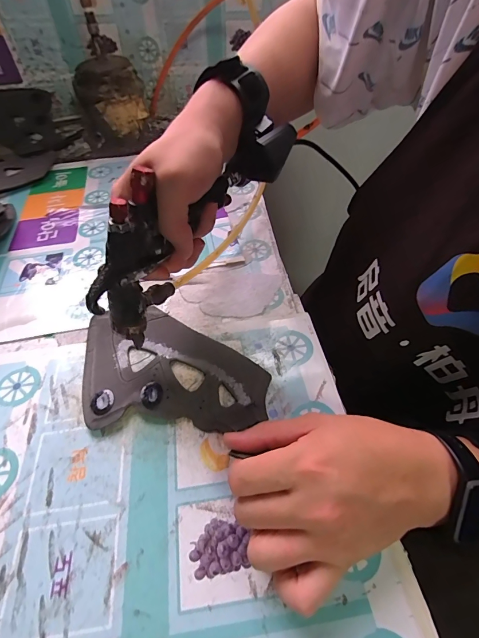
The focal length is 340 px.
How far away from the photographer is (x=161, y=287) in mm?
310

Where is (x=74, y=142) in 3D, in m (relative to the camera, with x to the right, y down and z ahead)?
(-0.302, -0.324, 0.631)

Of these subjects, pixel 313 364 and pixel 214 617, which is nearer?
pixel 214 617

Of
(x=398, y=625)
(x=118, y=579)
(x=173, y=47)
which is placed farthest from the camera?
(x=173, y=47)

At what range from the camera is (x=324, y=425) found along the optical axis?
23.8 centimetres

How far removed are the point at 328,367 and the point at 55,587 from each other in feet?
0.85

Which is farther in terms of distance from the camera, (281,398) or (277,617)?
(281,398)

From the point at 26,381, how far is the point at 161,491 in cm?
17.1

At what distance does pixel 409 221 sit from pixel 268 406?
191 millimetres

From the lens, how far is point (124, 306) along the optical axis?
27.5 cm

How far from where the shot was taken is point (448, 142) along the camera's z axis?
0.774ft

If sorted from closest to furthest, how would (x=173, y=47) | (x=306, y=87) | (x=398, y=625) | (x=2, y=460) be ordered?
(x=398, y=625)
(x=2, y=460)
(x=306, y=87)
(x=173, y=47)

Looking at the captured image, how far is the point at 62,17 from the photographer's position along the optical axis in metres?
0.60

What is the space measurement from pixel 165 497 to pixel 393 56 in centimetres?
39.2

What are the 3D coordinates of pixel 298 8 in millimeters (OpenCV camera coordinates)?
(59, -311, 345)

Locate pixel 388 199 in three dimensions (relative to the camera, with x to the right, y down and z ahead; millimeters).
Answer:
(129, -104, 299)

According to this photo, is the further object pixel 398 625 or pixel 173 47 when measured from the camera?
pixel 173 47

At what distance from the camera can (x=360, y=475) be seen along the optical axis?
0.687 feet

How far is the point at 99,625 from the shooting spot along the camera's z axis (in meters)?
0.21

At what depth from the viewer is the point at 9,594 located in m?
0.22

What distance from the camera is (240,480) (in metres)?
0.21

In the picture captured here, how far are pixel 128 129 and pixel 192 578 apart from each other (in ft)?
2.23

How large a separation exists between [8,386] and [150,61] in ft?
2.18
